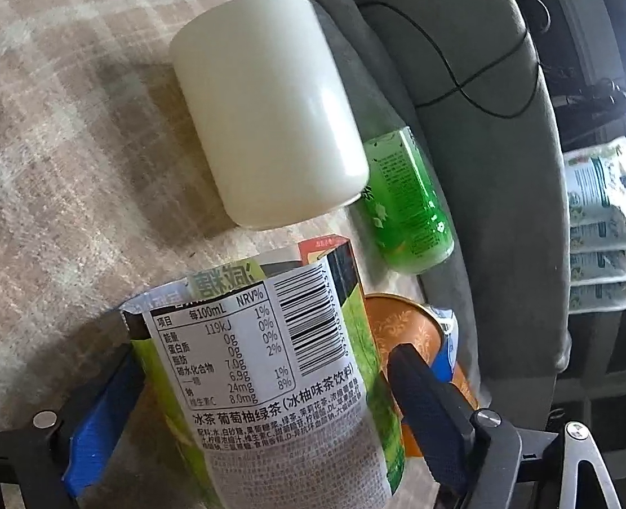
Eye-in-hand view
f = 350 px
**Work out whether the spot at pixel [327, 83] or the spot at pixel [491, 125] is the more distant one.**
spot at pixel [491, 125]

**what depth is the spot at pixel [383, 220] at
[inches] Just the number.**
10.9

**please estimate depth for the spot at pixel [462, 432]
[inches] Just the number.**
2.7

**Tell me if the spot at pixel [476, 123] is nearer to the camera than 17 inches.**
yes

**Less than 2 inches between the lens and the spot at pixel [332, 266]?**
no

**The spot at pixel [435, 105] — depth? [inches] Just the number.**
11.7

**What distance separates the spot at pixel [476, 123] from the spot at pixel [491, 125]? [inches] Just the number.**
0.6

**What is the Euclidean distance between the spot at pixel [332, 266] and the spot at pixel [435, 105]? [inches] Just the number.**
11.0

